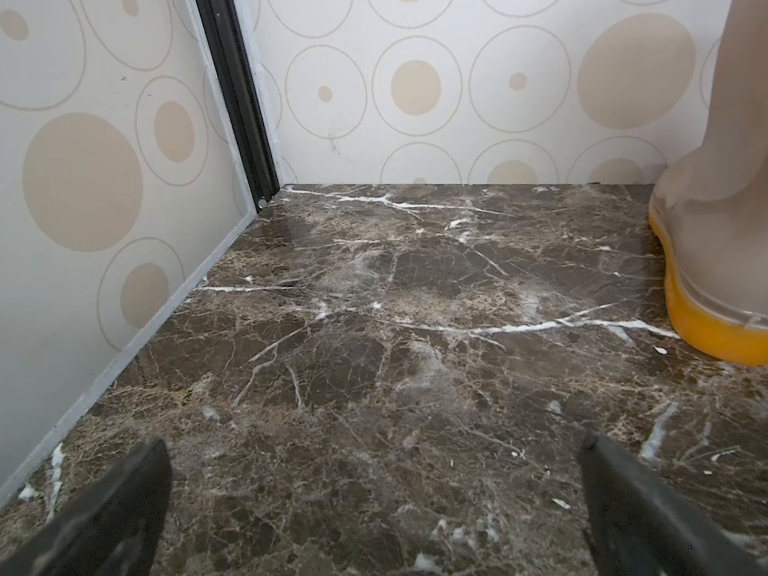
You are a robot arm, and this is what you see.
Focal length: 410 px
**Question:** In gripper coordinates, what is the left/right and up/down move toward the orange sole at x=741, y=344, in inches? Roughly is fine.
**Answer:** 8 inches to the right / 3 inches down

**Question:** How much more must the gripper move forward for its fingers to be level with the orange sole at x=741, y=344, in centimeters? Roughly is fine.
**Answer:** Approximately 11 centimeters

